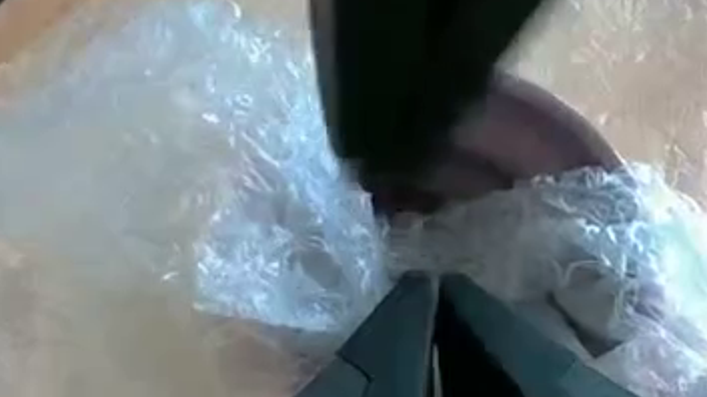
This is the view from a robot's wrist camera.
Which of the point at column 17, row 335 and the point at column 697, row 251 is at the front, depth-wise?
The point at column 697, row 251
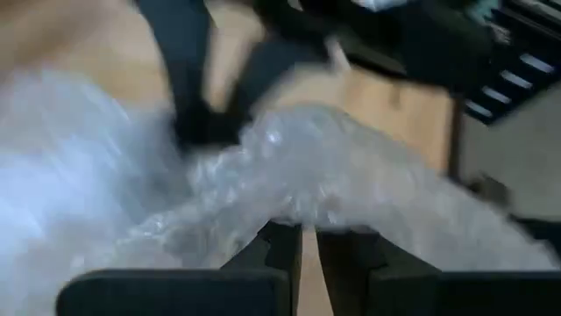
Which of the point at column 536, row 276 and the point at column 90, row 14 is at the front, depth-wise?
The point at column 536, row 276
